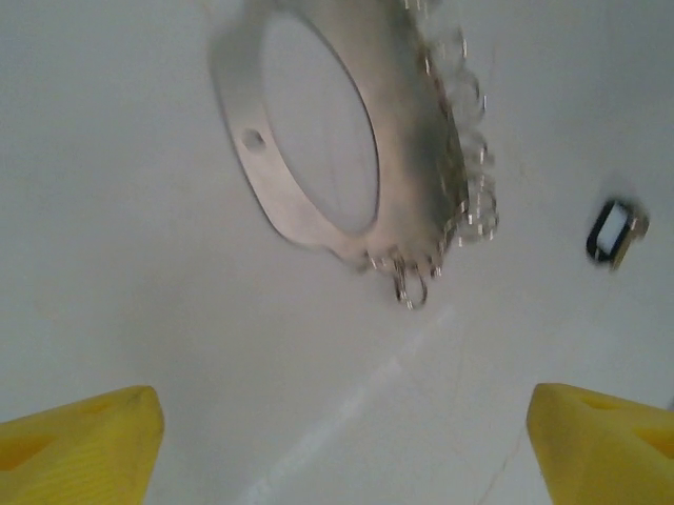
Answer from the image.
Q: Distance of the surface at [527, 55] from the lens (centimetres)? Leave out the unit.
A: 25.4
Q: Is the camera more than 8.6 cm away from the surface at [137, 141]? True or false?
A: true
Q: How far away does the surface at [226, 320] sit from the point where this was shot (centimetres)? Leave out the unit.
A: 18.2
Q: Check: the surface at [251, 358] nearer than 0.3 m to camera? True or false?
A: true
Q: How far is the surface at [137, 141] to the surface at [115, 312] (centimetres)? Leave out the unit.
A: 7.2
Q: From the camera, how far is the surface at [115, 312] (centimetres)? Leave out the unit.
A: 16.7
